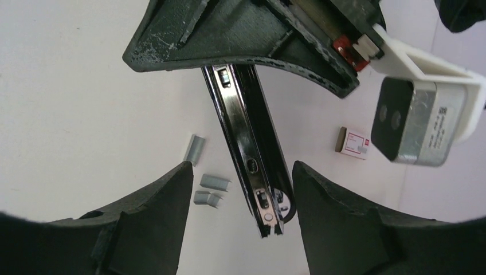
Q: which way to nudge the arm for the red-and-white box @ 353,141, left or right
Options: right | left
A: right
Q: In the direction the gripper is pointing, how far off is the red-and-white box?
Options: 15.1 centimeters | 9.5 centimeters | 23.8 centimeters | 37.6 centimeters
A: 15.1 centimeters
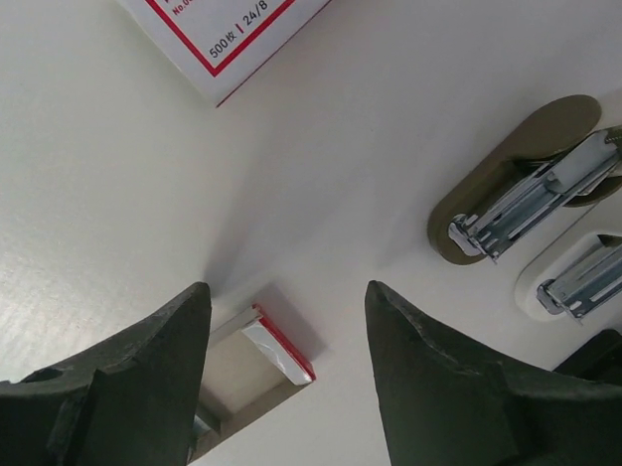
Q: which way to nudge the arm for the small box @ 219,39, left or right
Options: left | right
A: left
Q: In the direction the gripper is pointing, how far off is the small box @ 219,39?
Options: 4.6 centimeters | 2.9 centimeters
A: 2.9 centimeters
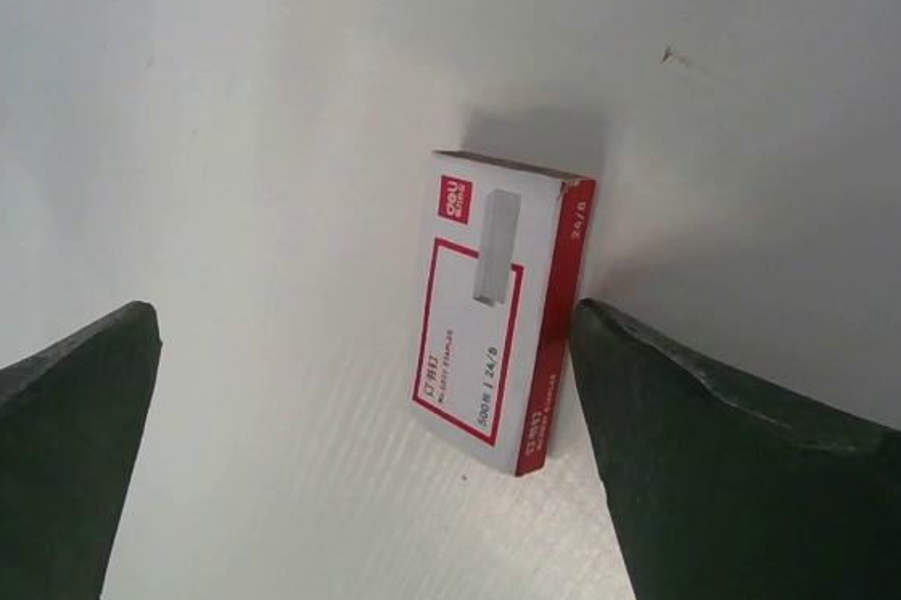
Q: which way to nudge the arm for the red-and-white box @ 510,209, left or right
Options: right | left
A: right
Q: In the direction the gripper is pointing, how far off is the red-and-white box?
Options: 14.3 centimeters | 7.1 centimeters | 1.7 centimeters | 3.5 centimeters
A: 1.7 centimeters
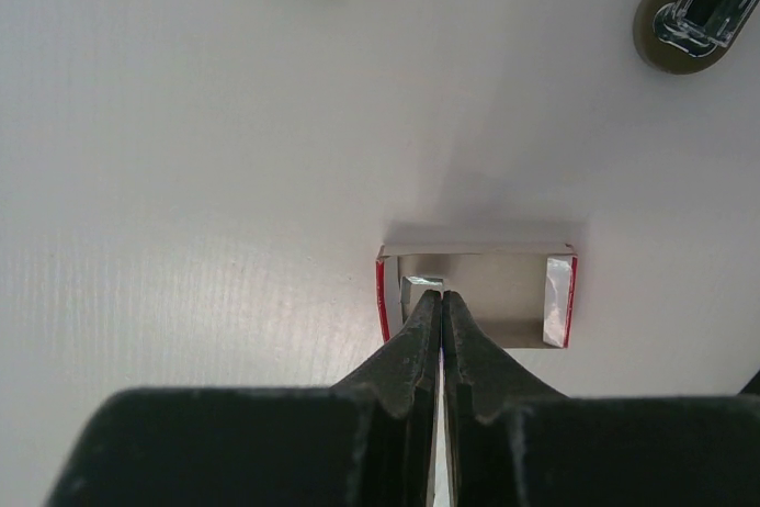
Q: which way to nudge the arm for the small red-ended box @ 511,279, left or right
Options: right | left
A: right
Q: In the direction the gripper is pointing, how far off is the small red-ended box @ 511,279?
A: 1.6 centimeters.
